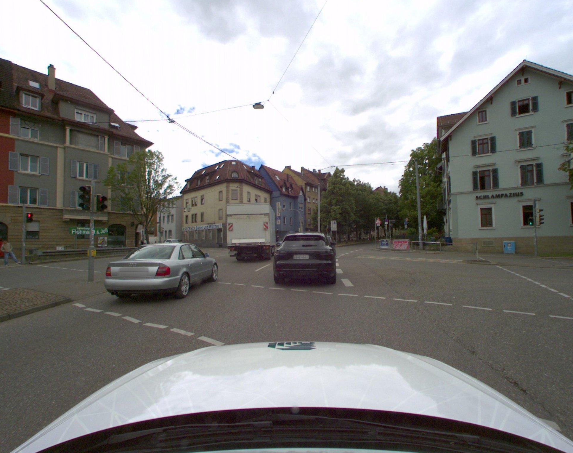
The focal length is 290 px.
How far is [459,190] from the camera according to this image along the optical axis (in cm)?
2787

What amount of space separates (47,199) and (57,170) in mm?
3207

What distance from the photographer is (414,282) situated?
8967 millimetres

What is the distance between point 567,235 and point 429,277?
891 inches

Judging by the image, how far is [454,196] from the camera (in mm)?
28036

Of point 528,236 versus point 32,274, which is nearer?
point 32,274

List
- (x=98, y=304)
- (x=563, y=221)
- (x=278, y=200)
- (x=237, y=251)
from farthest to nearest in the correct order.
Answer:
1. (x=278, y=200)
2. (x=563, y=221)
3. (x=237, y=251)
4. (x=98, y=304)

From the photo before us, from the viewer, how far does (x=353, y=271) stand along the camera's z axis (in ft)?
38.6

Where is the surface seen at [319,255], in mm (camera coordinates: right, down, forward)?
(935, 828, 8168)

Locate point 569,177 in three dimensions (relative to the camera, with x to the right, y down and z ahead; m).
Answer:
(23.32, -3.94, 23.73)

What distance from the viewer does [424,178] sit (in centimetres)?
4731

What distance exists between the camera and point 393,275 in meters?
10.3

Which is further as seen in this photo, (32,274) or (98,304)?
(32,274)

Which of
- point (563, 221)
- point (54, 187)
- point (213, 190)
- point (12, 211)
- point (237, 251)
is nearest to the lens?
point (237, 251)

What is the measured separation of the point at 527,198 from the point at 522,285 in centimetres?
2208

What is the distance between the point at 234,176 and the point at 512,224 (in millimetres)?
40741

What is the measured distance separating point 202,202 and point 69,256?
3574 centimetres

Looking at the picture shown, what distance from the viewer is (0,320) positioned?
5.15m

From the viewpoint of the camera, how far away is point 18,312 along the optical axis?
553 cm

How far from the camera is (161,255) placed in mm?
6955

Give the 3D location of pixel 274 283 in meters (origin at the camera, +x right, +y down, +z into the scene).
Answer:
(-0.39, 1.79, 9.03)

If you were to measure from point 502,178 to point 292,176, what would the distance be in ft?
158

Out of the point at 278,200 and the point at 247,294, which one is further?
the point at 278,200
